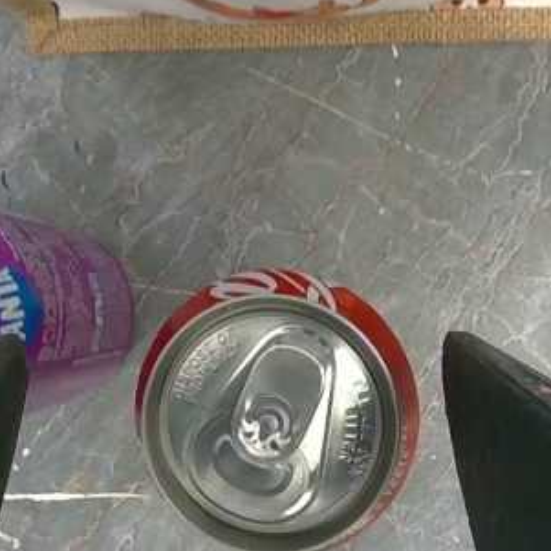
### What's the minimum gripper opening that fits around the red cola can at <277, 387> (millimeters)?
Roughly 59 mm.

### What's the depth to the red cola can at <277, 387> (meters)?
Roughly 0.148 m.

